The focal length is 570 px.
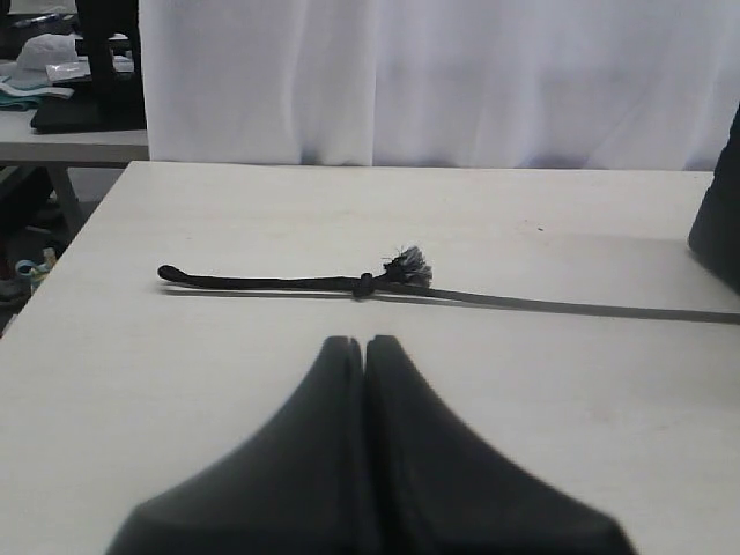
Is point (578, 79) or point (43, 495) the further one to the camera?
point (578, 79)

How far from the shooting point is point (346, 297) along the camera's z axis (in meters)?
0.46

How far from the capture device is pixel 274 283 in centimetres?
46.4

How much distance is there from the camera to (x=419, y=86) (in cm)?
64.6

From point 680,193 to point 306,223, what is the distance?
426 mm

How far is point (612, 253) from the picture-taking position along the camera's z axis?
0.54 metres

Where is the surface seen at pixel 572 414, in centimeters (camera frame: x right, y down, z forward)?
(13.0, 10.3, 36.2)

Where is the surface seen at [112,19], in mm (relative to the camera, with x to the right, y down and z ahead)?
(-305, -278, 687)

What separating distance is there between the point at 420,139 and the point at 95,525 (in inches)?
20.44

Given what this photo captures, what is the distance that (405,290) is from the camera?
468mm

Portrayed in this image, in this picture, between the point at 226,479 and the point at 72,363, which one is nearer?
the point at 226,479

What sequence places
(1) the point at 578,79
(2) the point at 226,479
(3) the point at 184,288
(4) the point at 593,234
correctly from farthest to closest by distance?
1. (1) the point at 578,79
2. (4) the point at 593,234
3. (3) the point at 184,288
4. (2) the point at 226,479

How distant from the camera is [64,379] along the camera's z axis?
370 millimetres

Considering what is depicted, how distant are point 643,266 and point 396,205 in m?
0.24

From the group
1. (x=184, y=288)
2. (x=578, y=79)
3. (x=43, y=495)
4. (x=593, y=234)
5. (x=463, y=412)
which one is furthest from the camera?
(x=578, y=79)

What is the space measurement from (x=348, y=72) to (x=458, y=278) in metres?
0.27

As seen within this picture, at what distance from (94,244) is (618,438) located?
44.3 cm

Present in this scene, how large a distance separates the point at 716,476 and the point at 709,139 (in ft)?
1.70

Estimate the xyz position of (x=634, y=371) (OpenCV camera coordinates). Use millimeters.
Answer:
(186, 84, 400)

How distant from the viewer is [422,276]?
0.47 metres

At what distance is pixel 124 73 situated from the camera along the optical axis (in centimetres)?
74.6

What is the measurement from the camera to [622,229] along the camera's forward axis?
0.58 m
